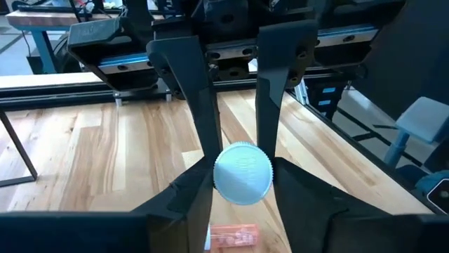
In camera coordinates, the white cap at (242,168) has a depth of 0.099 metres.
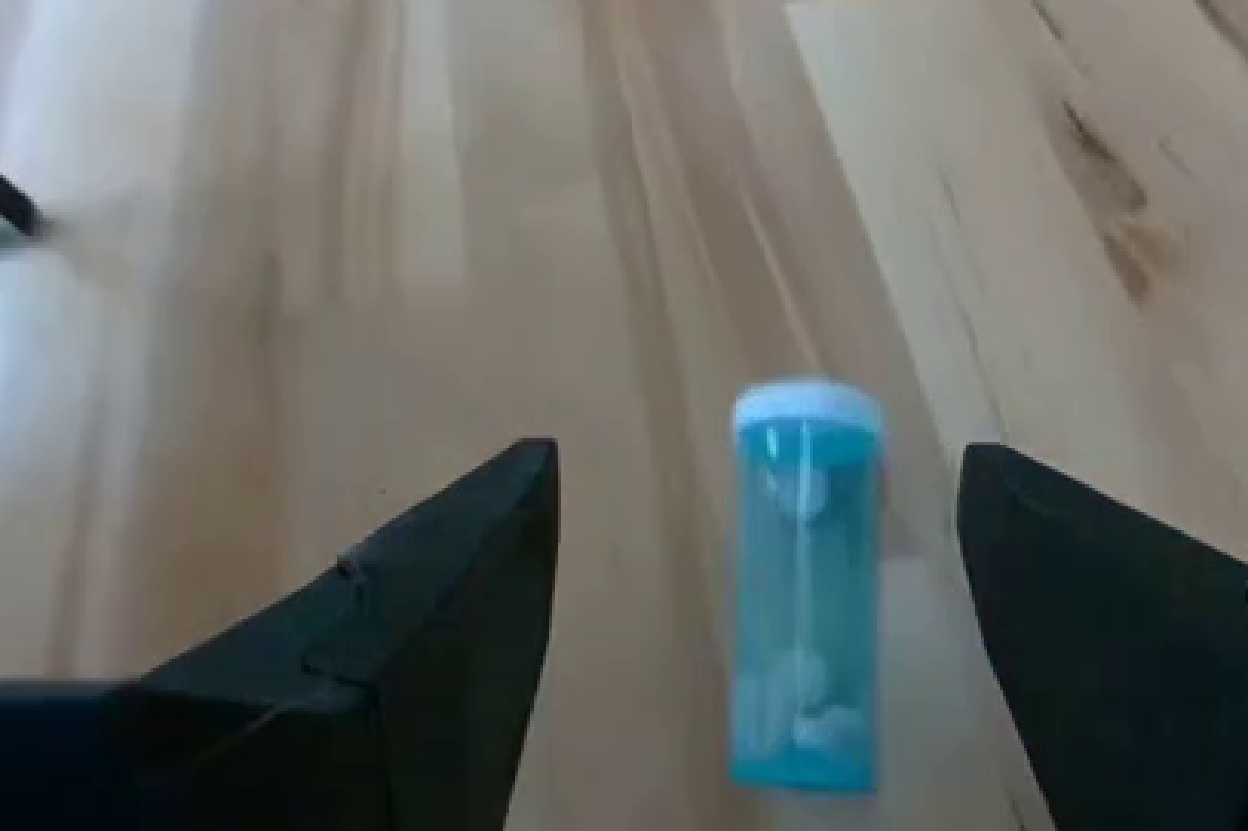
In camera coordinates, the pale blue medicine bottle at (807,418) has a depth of 0.168 metres.
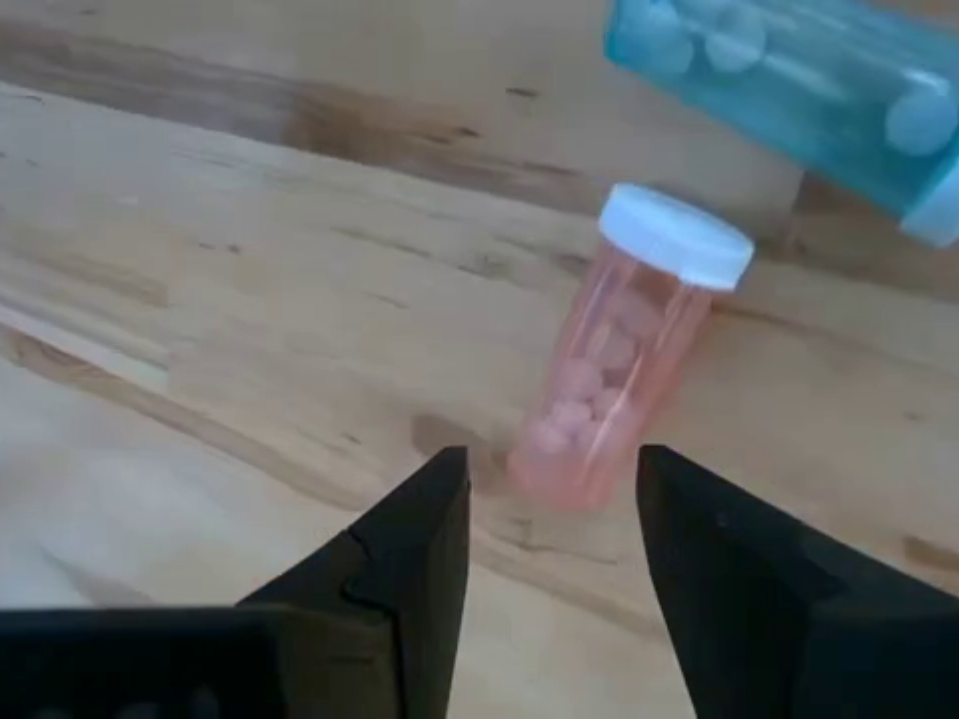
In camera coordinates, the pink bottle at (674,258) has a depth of 0.106 metres.
